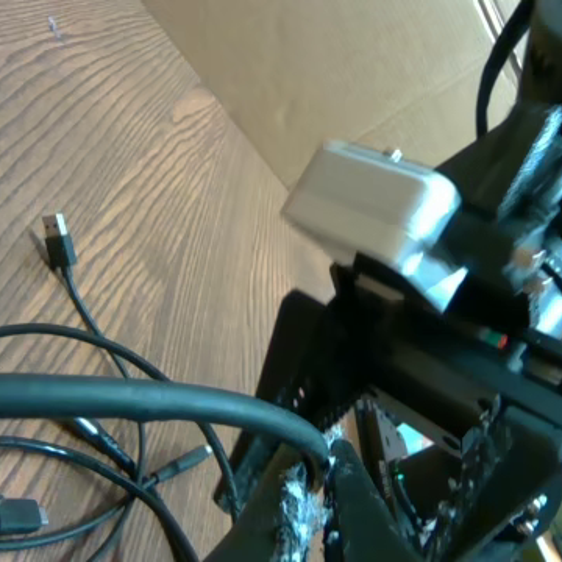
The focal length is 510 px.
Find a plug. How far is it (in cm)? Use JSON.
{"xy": [61, 250], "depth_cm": 29.1}
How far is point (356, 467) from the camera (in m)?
0.078
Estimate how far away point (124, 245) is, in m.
0.369
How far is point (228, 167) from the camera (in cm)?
68.3
